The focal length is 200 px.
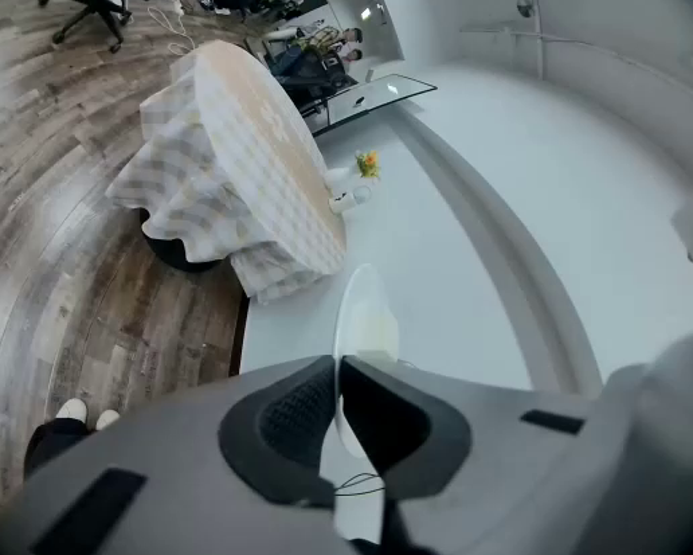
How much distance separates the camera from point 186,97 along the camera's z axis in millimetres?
240

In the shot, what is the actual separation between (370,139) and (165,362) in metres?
2.12

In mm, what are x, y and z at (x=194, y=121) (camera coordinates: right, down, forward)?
(-291, -291, 258)

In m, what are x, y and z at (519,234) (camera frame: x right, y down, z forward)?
(0.678, -0.148, 0.652)

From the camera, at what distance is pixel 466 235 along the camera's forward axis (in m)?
0.84

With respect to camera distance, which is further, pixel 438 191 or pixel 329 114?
pixel 329 114

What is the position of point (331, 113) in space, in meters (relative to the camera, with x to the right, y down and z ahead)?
(-0.125, -1.467, 1.469)

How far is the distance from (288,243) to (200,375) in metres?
0.84

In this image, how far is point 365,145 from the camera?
1542 mm

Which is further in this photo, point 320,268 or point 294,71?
point 294,71

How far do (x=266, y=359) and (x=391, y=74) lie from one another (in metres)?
3.12

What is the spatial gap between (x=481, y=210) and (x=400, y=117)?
1393 millimetres

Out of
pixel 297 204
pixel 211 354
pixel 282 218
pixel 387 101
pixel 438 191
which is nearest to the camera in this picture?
pixel 282 218

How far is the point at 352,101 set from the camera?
4.837 ft

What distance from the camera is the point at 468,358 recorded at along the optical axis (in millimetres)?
645

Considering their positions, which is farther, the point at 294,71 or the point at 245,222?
the point at 294,71

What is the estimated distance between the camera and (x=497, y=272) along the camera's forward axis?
2.366 ft

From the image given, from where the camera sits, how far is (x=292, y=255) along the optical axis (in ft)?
1.60

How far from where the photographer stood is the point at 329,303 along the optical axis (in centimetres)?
95.4

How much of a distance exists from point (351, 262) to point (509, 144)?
109.7cm

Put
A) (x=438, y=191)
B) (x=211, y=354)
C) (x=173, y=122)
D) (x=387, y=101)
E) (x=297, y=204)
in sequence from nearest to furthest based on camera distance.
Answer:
(x=173, y=122) → (x=297, y=204) → (x=211, y=354) → (x=438, y=191) → (x=387, y=101)

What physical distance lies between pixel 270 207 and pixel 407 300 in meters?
0.64

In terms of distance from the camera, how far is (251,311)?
1099 millimetres
